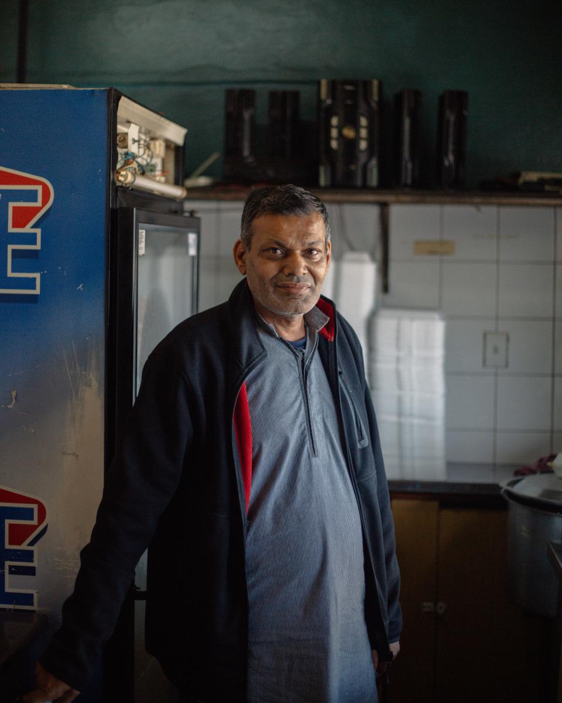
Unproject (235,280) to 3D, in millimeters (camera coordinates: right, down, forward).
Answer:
(-192, -302, 3254)

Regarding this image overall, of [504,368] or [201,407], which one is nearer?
[201,407]

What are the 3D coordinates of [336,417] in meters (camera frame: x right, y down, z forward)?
(0.12, 0.14, 1.60)

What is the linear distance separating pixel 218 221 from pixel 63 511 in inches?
69.7

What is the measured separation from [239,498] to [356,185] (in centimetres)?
182

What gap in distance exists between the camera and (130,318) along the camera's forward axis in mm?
1722

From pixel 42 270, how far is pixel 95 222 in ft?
0.52

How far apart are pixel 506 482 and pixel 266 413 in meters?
1.26

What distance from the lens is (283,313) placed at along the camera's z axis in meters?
1.56

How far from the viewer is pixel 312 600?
1486 mm

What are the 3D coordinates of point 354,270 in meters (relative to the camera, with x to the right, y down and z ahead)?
(0.30, -0.33, 3.15)

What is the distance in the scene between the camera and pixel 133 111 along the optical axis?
1800 mm

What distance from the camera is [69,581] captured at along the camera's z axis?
173 centimetres

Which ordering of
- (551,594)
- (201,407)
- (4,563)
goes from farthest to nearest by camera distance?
(551,594) → (4,563) → (201,407)

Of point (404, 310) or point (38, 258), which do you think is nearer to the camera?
point (38, 258)

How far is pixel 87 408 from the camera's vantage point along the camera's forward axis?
5.60 feet

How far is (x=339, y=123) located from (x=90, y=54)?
117 centimetres

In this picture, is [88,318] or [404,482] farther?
[404,482]

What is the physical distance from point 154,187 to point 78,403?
62cm

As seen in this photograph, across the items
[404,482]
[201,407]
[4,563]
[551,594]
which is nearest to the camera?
[201,407]

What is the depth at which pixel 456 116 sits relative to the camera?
9.66ft

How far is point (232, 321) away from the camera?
1.56m

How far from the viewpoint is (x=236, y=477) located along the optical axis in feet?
4.73
